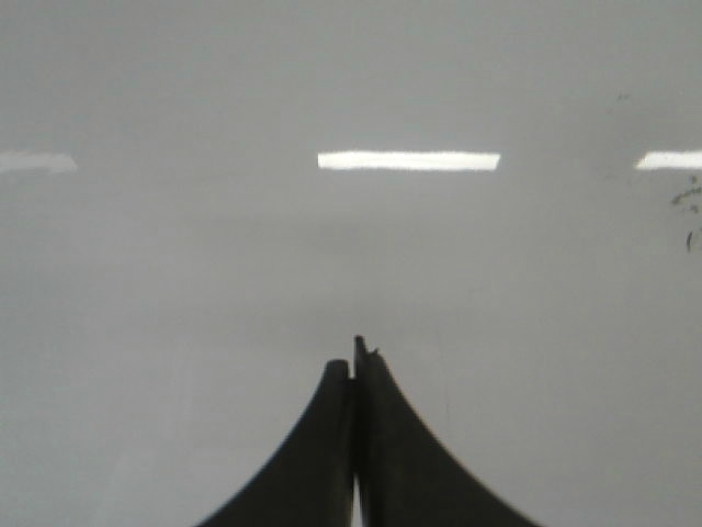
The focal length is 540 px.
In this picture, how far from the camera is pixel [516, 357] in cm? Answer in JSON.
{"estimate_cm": 40.2}

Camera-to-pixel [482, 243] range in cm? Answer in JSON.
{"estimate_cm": 39.2}

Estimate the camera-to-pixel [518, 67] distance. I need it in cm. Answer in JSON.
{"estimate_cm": 37.7}

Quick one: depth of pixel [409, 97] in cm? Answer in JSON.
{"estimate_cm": 38.3}

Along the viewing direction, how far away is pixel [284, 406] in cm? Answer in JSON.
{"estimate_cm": 41.7}

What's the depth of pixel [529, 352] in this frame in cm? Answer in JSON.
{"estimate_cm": 40.0}

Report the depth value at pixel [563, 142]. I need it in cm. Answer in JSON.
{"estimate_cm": 38.2}

